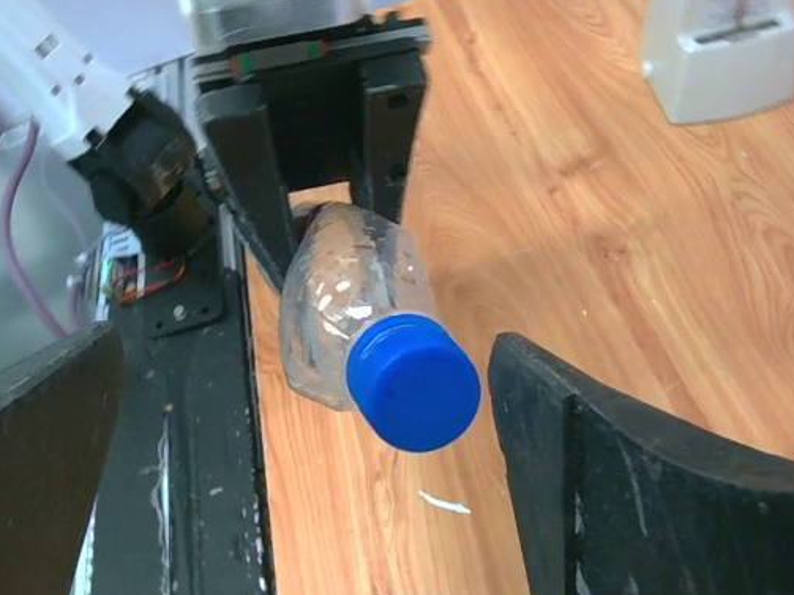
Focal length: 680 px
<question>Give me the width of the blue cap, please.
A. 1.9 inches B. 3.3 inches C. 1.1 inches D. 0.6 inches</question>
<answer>C</answer>
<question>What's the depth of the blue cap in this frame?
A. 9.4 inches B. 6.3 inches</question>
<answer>B</answer>
